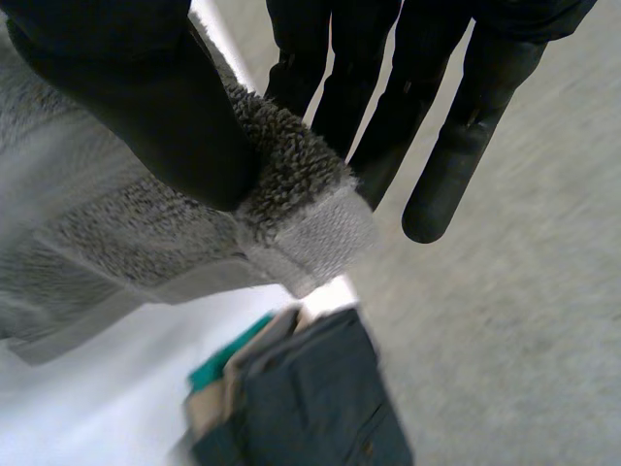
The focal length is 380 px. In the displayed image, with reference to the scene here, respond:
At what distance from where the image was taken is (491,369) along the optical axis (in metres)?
0.675

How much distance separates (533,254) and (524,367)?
0.666 ft

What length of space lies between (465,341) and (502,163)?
12.52 inches

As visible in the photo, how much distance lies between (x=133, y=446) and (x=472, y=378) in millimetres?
593

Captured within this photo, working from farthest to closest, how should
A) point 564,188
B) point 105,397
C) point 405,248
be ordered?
point 405,248 > point 564,188 > point 105,397

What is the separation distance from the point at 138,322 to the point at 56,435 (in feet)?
0.352

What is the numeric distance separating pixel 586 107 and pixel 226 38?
61.0 centimetres

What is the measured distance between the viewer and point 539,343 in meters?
0.629

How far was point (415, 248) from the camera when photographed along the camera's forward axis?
68.2 cm

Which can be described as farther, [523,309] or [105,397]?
[523,309]

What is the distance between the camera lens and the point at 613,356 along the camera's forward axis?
0.587 m

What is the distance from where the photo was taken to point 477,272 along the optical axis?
64.5cm

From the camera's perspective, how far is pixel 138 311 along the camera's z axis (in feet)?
1.207

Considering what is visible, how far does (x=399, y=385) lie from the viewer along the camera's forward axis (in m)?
0.767

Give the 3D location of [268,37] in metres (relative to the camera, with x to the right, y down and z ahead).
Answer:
(-0.072, -0.355, 0.701)

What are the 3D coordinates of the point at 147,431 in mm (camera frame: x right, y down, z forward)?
(-140, 177, 332)

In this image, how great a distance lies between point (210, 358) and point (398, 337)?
439 mm

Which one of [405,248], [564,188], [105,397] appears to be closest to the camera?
[105,397]

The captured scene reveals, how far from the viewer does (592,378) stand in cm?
60.7

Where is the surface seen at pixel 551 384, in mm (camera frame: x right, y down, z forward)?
(411, 261, 637)

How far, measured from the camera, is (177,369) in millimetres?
378

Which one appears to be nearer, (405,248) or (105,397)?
(105,397)
